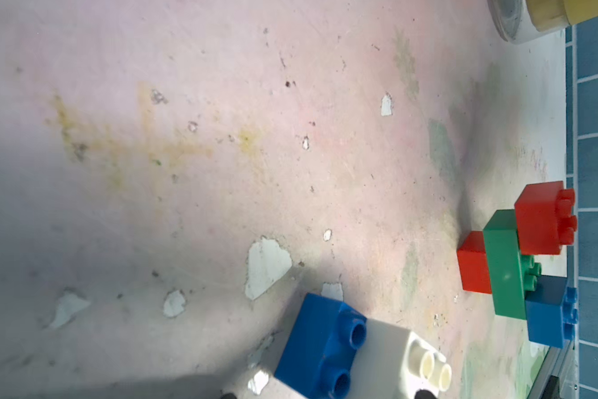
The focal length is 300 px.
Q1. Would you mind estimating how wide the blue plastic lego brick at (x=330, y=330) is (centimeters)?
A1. 2.4 centimeters

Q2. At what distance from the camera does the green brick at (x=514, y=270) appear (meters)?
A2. 0.185 meters

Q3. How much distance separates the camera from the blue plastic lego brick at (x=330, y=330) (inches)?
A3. 4.0 inches

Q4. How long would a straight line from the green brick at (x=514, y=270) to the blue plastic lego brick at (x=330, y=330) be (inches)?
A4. 5.6 inches

